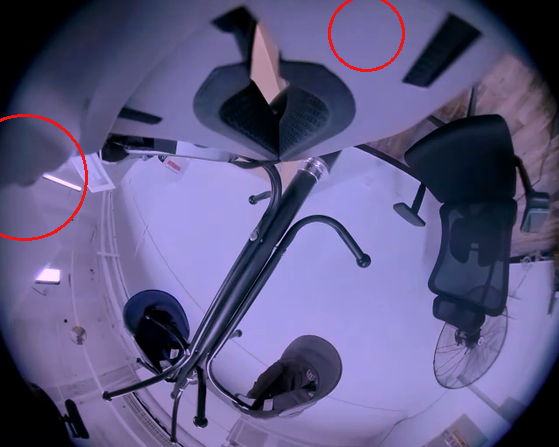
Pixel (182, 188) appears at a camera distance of 1559 mm.
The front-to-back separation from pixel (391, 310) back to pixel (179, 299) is 511 mm.
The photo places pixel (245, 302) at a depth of 170 mm.
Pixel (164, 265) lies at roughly 1399 mm from the camera.
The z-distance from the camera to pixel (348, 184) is 1010 mm.
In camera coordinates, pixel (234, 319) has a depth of 170 mm.
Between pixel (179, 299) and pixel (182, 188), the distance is 1460 mm.
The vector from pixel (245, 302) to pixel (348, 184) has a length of 1136 mm.
